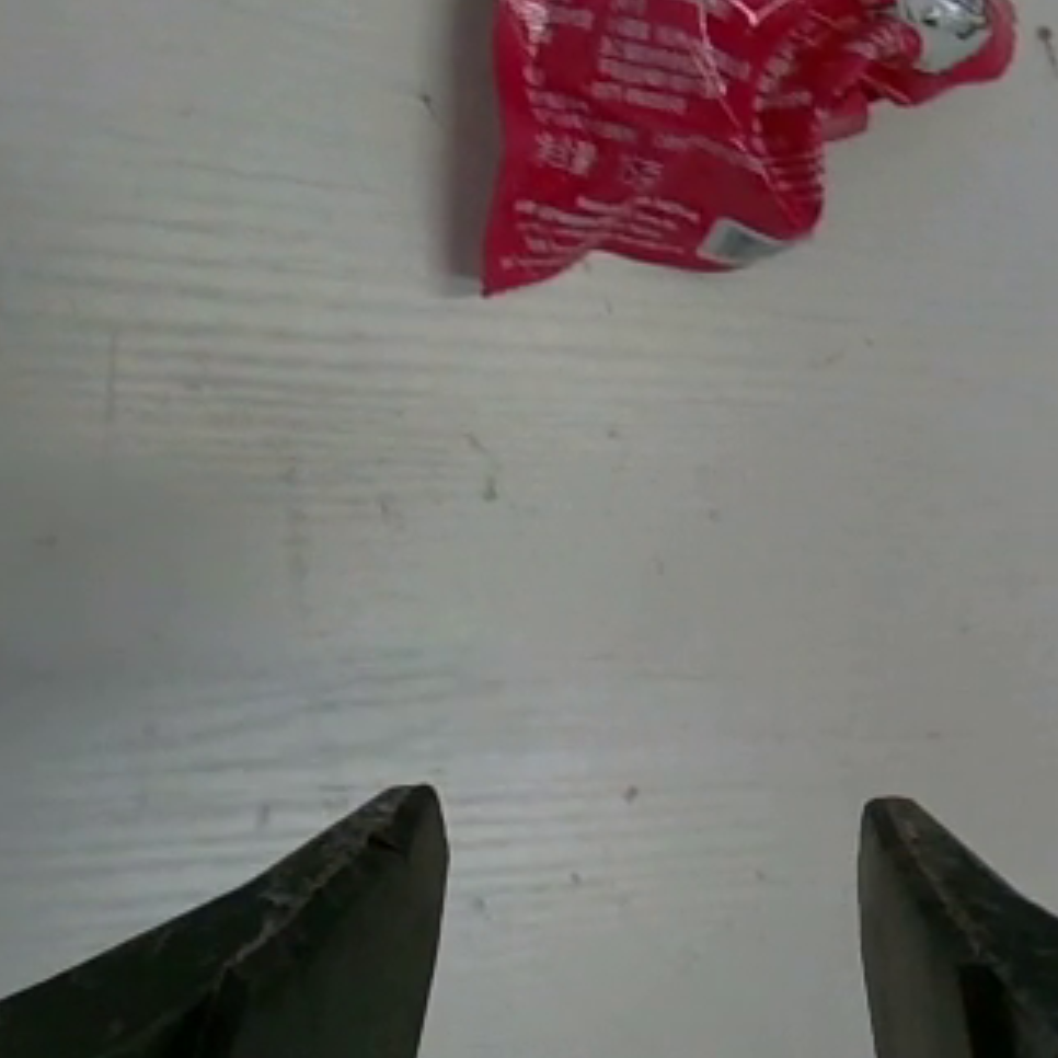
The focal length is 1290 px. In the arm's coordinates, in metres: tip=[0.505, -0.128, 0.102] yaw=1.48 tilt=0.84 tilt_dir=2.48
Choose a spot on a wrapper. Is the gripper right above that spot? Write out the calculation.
Wrapper: pixel (698, 57)
Going straight down, the gripper lands at: (422, 699)
Offset right in the image ≈ 0.035 m
Offset up in the image ≈ 0.098 m
Image right, in the arm's axes = (cos(yaw), sin(yaw)) = (cos(1.48), sin(1.48)) = (0.091, 0.996)
Image up, in the arm's axes = (-sin(yaw), cos(yaw)) = (-0.996, 0.091)
Move = offset right · image right + offset up · image up = 0.035 · (0.091, 0.996) + 0.098 · (-0.996, 0.091) = (-0.094, 0.044) m
Target = tip + move = (0.505, -0.128) + (-0.094, 0.044) = (0.411, -0.084) m
Distance to move = √((-0.094)² + 0.044²) = 0.104 m
Lined up (within 0.02 m)? 0.104 ≥ 0.02, so no
